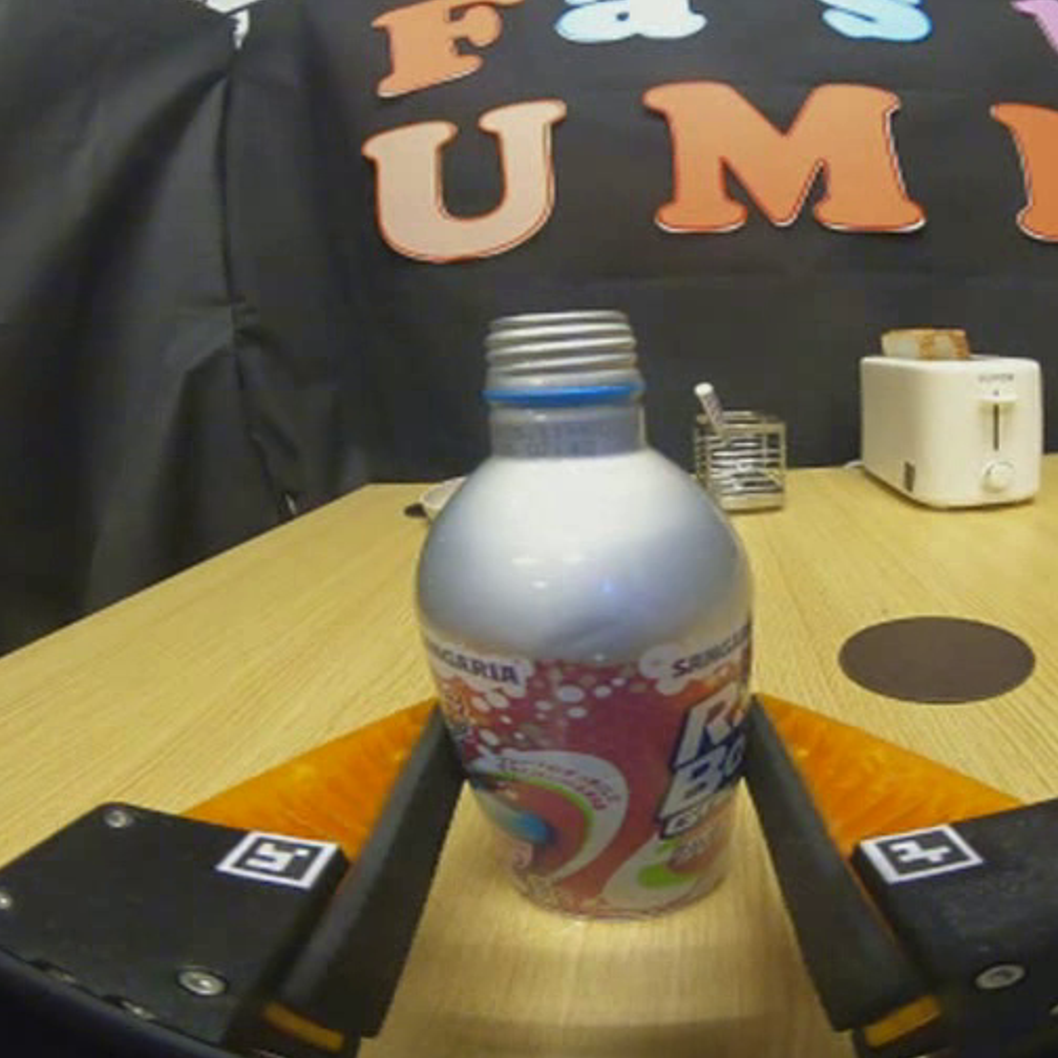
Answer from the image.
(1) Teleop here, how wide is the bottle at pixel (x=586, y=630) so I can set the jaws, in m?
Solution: About 0.059 metres
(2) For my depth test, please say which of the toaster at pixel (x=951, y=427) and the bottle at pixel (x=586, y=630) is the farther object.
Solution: The toaster
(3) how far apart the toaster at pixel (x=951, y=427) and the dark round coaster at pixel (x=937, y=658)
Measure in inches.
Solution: About 11.6 inches
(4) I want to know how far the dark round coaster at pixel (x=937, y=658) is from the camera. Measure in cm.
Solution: About 28.1 centimetres
